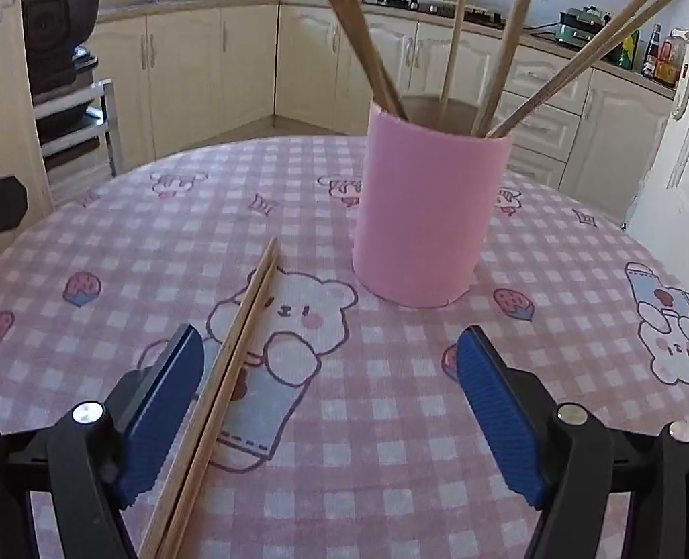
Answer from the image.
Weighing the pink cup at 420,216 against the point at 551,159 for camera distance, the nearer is the pink cup at 420,216.
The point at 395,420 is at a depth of 0.19 m.
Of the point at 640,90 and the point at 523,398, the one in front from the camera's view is the point at 523,398.
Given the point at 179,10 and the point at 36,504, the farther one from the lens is the point at 179,10.
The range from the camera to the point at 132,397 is 0.08 m.
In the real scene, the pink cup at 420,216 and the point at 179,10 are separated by 1.72 m, point to point.
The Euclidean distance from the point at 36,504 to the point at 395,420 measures 0.17 m.
